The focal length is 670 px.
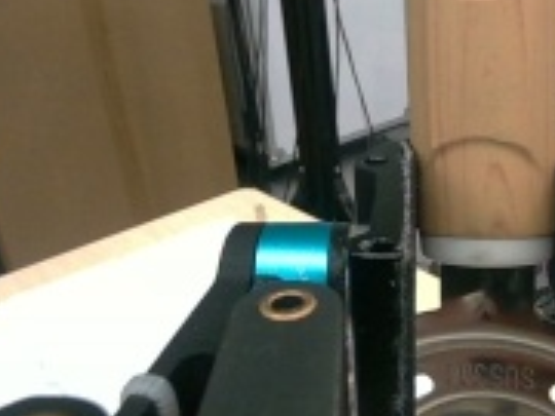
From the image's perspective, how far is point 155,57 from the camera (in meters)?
2.11

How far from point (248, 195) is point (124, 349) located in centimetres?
33.9

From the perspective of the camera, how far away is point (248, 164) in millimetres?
2298

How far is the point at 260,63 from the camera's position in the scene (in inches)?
74.24

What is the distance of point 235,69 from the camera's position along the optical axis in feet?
7.44

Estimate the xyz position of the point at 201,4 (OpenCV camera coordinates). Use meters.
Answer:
(-0.224, -0.634, 2.141)

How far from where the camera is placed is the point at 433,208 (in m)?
0.10

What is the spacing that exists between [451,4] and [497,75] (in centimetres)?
1.2

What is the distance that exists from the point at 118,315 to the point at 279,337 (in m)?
0.65

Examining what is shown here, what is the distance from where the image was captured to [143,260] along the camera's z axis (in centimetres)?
78.9

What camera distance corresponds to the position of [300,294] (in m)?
0.07

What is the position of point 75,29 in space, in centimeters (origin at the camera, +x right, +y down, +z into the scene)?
(-54.2, -49.8, 197.4)

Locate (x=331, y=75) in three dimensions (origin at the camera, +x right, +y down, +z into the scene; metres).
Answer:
(0.130, -0.312, 1.573)

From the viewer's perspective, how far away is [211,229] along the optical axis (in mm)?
838

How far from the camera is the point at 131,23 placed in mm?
2045

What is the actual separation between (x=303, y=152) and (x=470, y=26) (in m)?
1.56

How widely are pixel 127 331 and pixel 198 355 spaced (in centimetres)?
60.9
